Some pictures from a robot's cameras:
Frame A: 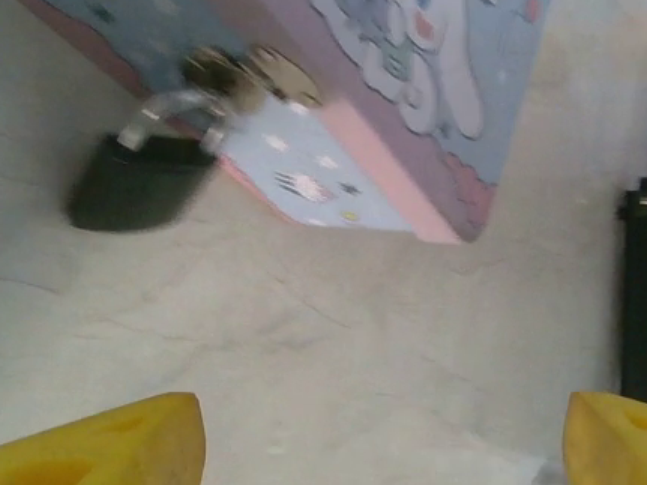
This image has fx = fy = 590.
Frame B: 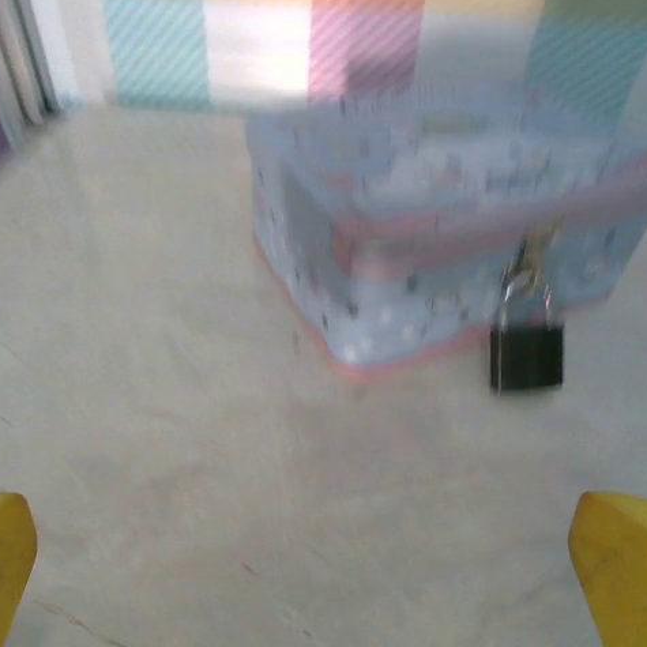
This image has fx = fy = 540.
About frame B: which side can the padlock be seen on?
right

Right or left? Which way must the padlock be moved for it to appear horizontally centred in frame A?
right

